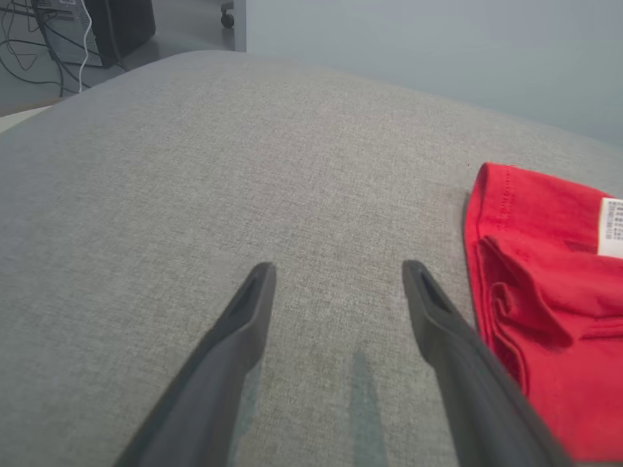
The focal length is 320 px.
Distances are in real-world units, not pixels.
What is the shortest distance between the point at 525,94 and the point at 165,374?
0.755 metres

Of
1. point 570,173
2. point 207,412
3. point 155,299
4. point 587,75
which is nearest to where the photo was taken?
point 207,412

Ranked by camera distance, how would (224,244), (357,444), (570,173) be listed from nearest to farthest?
(357,444) → (224,244) → (570,173)

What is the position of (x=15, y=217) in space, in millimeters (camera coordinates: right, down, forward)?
(-158, -8, 180)

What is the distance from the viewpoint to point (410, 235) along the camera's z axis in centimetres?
18.3

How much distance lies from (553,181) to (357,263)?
132 millimetres

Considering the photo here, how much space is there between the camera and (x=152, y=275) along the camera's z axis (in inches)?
6.22

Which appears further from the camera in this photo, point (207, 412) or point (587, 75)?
point (587, 75)

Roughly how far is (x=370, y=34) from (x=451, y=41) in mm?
153

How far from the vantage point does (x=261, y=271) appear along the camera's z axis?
10.1 centimetres

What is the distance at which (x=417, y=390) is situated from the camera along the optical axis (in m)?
0.128

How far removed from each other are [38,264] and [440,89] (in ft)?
2.284

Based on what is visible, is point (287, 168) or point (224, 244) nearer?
point (224, 244)

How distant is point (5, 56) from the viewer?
113.0 centimetres

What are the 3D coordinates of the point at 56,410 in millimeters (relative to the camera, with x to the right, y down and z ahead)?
(-97, 67, 122)

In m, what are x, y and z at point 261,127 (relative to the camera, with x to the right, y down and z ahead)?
(-0.038, -0.082, 0.255)

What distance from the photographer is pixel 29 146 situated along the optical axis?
0.227 meters

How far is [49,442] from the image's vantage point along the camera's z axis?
0.116 metres

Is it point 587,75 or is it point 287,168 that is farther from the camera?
point 587,75

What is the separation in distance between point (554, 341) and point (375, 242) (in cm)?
10.2

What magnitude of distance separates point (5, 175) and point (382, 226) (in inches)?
9.07

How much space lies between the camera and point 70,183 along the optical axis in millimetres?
199

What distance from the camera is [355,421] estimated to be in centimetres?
12.1
